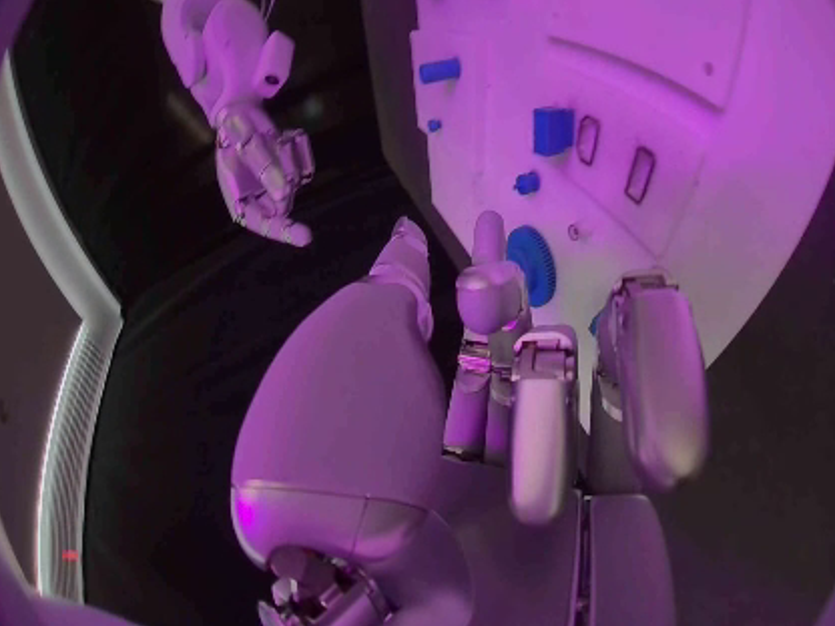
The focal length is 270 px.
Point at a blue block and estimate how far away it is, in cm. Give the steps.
Location: (552, 129)
Edge pixels: (554, 109), (554, 155)
Apparent size = 155 - 109 = 46 px
True size ≈ 2.2 cm
Distance = focal length · true size / apparent size = 270 · 2.2 / 46 = 12.9 cm
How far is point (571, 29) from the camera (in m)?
0.113
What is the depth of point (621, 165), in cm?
12.1
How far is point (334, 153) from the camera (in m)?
1.113
